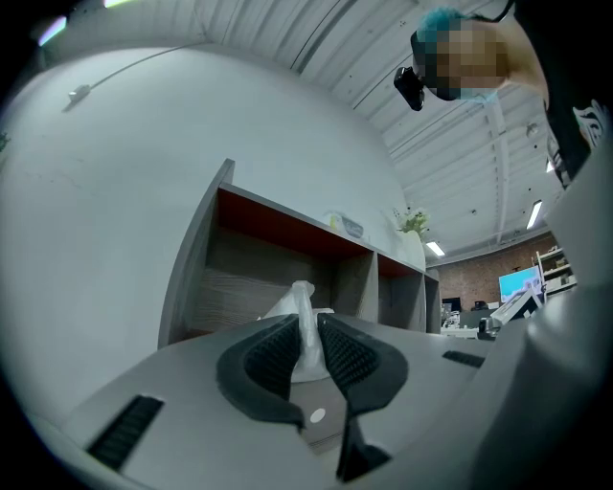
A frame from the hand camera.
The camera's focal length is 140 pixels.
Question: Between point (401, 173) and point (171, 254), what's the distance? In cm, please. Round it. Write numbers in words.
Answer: two hundred twenty-eight centimetres

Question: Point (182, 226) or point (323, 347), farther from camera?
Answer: point (182, 226)

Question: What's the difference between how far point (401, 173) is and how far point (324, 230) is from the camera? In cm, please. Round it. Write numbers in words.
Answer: one hundred thirty-eight centimetres

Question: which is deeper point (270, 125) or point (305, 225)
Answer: point (270, 125)

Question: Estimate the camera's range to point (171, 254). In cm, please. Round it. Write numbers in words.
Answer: twenty centimetres

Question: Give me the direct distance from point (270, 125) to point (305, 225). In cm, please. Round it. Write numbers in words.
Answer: forty-four centimetres

